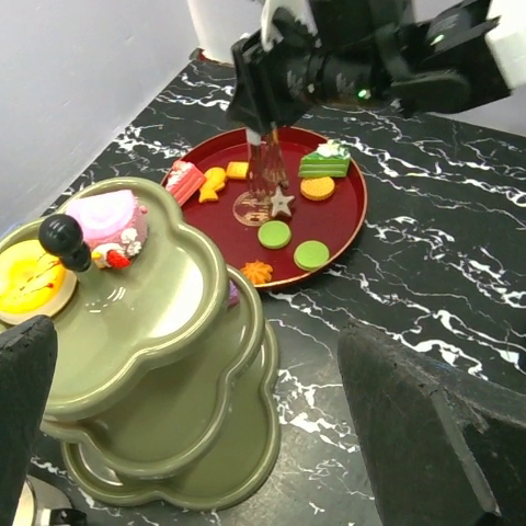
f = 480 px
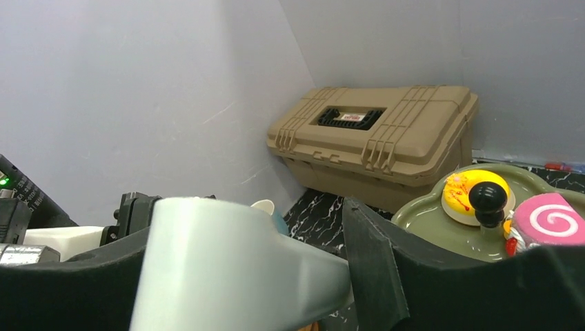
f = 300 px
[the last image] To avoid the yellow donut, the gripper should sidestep left.
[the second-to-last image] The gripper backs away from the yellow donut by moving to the right.
